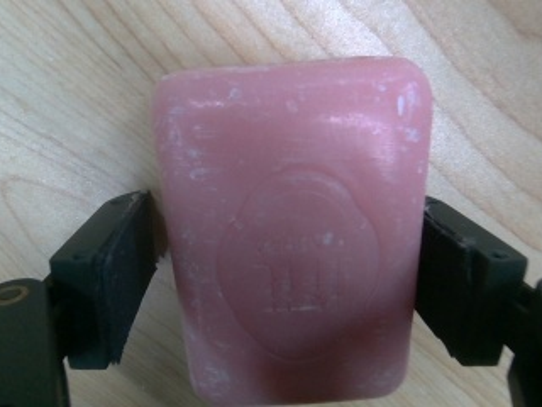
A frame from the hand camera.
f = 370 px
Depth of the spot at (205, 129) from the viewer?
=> Approx. 6.2 centimetres
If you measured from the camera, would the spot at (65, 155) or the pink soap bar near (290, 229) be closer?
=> The pink soap bar near (290, 229)
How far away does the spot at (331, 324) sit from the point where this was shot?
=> Approx. 7.4 centimetres
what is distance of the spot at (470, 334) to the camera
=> Approx. 7.0 centimetres
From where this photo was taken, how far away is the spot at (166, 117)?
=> Approx. 6.2 centimetres
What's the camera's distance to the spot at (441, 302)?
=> Approx. 7.6 centimetres
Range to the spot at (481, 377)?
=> Approx. 12.1 centimetres
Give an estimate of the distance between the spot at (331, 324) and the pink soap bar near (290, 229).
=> Approx. 2.2 centimetres
